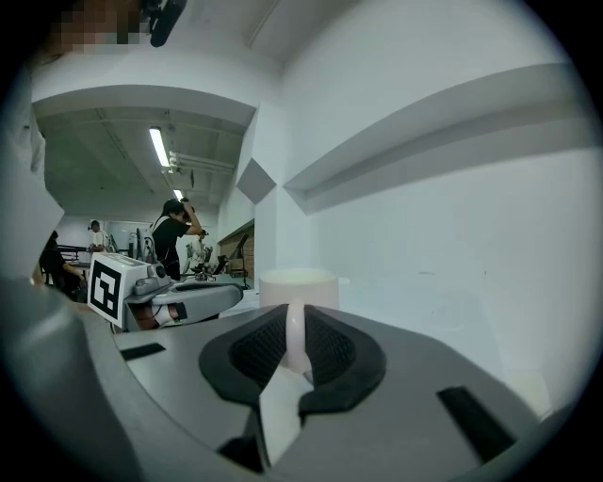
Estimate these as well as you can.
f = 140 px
the cup @ <298, 286> observed depth: 11 cm
estimated 3D distance, the cup @ <298, 286> to the surface at <385, 306>: 49 cm
more distant: the surface at <332, 260> or the surface at <207, 173>: The surface at <207, 173>
line length the surface at <235, 202> to the surface at <207, 173>: 199 cm
